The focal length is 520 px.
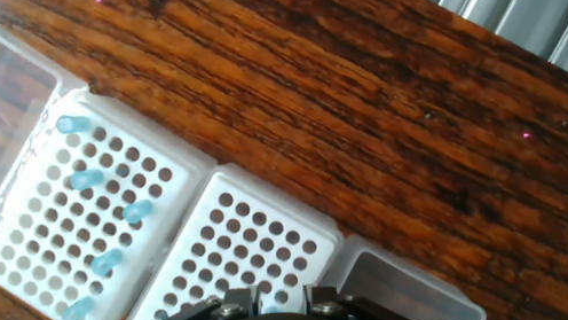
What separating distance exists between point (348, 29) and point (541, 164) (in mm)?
149

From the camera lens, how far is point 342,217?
13.24 inches

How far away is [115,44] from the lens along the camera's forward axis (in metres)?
0.337

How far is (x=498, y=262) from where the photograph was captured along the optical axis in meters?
0.333

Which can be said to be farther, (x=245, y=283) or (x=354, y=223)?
(x=354, y=223)

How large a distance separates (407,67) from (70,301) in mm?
242

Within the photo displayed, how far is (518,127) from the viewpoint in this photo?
327 mm

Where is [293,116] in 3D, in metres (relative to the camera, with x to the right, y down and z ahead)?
(0.006, -0.028, 0.334)

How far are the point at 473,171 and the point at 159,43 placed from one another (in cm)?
21.8

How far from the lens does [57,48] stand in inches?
13.35

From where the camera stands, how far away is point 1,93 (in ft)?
1.115

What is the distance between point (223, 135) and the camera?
33.8cm

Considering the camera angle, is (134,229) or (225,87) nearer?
(134,229)

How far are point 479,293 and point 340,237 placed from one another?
116 millimetres

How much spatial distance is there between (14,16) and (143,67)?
0.090 m

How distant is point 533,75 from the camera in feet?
1.064

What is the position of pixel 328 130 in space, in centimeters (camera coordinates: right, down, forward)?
(2.9, -1.9, 33.3)

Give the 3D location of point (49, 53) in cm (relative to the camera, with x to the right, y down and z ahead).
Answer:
(-15.3, -6.9, 34.0)

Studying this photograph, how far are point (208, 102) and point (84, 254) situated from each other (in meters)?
0.118

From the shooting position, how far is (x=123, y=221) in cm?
28.7
